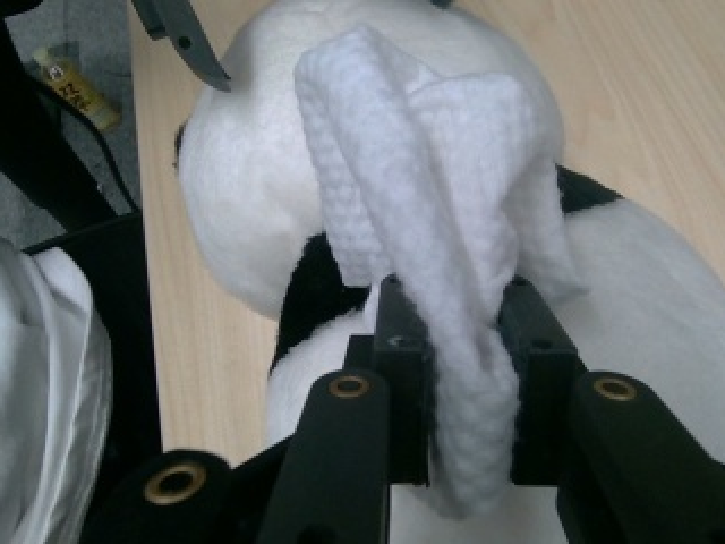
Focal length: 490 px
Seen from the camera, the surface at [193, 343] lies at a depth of 24.3 centimetres.
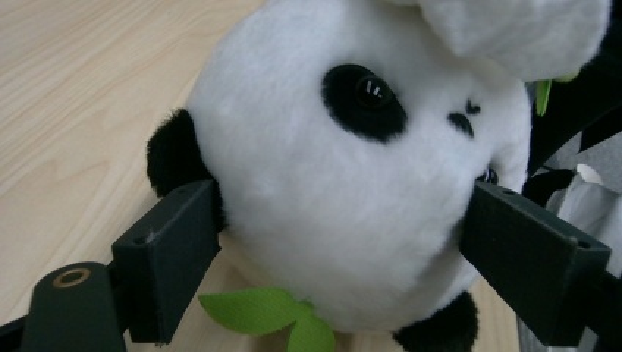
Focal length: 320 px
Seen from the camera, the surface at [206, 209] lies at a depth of 8.4 centimetres.
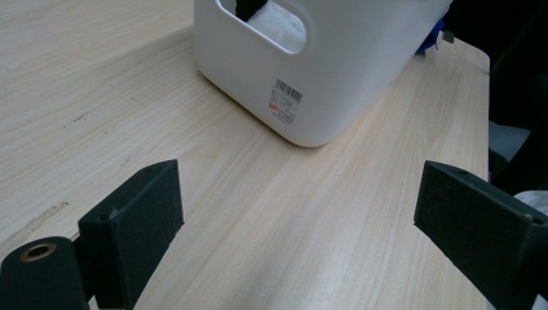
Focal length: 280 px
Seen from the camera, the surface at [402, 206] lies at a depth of 25.1 centimetres.
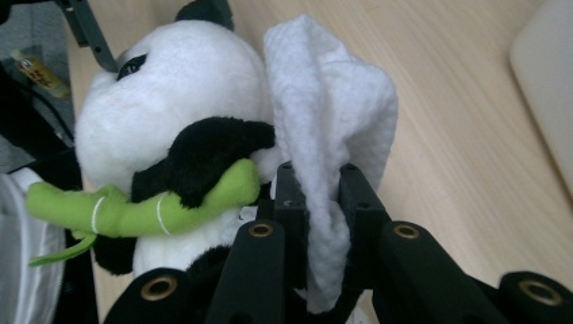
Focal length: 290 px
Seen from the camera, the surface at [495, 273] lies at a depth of 21.1 centimetres.
